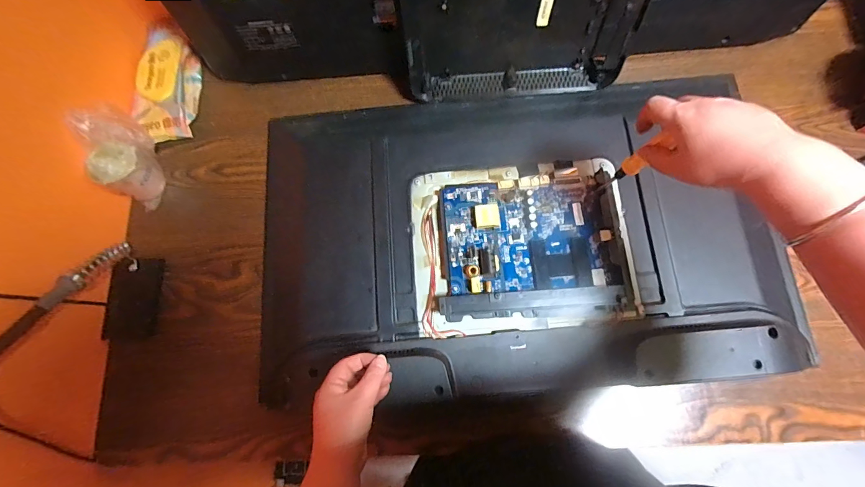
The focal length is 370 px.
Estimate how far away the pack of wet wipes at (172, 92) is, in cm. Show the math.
Edges: (167, 27), (157, 142)
True size ≈ 17.2 cm
Apparent size = √((167 − 157)² + (142 − 27)²) = 115 px
Depth = focal length × true size / apparent size = 370 × 17.2 / 115 = 55.3 cm
